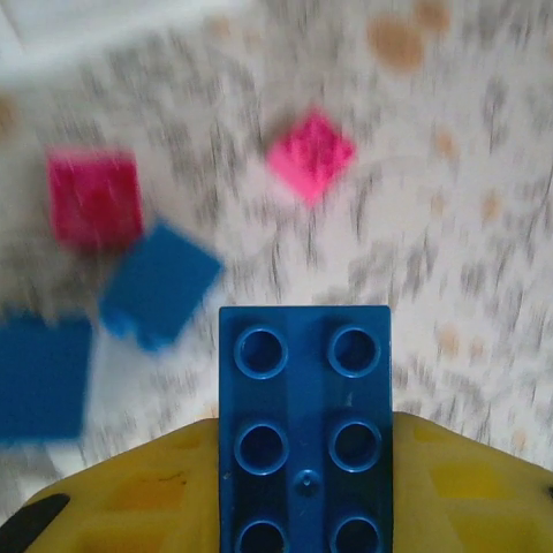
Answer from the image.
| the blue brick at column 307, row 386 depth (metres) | 0.08 |
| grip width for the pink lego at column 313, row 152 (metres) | 0.03 |
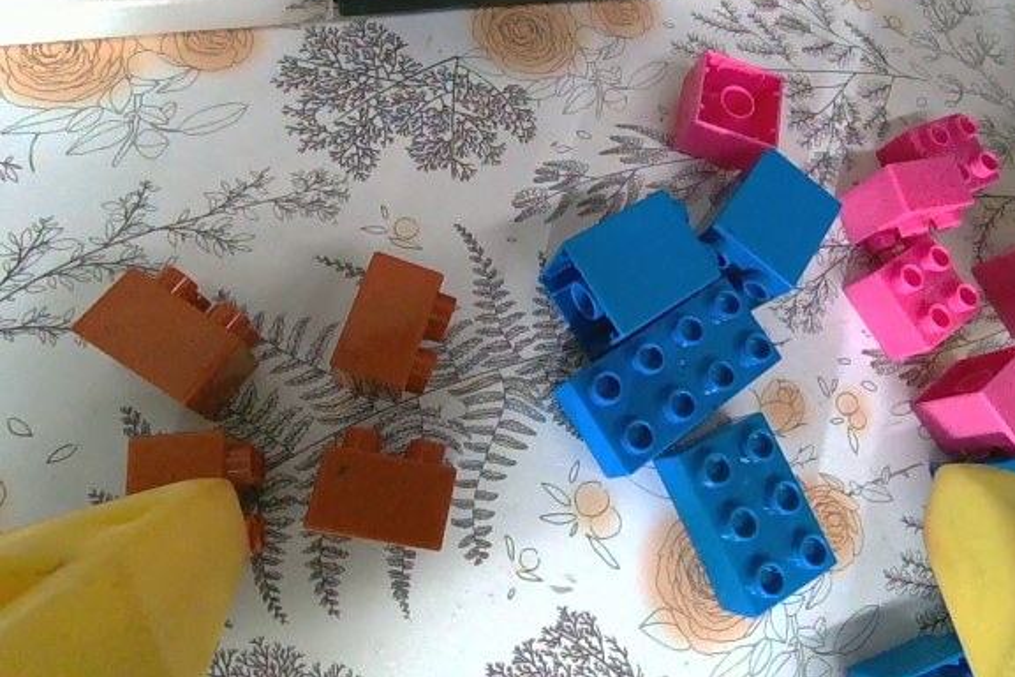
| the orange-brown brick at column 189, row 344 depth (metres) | 0.16 |
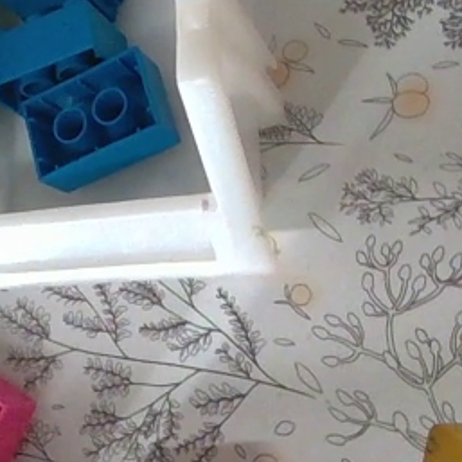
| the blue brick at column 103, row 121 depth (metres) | 0.24 |
